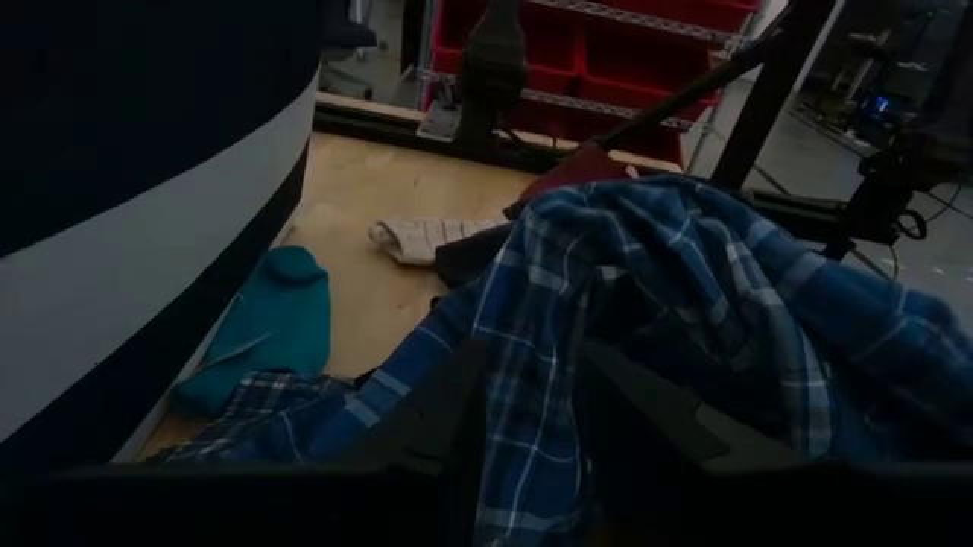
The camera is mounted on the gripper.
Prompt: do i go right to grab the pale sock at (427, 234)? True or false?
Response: false

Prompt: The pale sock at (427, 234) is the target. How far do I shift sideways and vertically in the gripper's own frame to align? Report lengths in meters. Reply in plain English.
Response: The in-plane displacement from the gripper axis to the pale sock at (427, 234) amounts to 0.071 m left and 0.067 m down.

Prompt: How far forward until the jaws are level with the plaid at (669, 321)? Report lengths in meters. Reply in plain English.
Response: The approach depth from the fingertips to the plaid at (669, 321) is about 0.062 m.

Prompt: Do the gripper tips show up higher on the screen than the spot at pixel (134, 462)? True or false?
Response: True.

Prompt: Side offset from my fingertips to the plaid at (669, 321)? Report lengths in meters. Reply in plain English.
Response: Laterally, the plaid at (669, 321) lies away from the gripper tips by 0.053 m right.

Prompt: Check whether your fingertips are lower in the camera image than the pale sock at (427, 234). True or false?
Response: True.

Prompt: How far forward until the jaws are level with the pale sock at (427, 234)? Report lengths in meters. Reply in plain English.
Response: The remaining forward travel before the fingers are even with the pale sock at (427, 234) is 0.364 m.

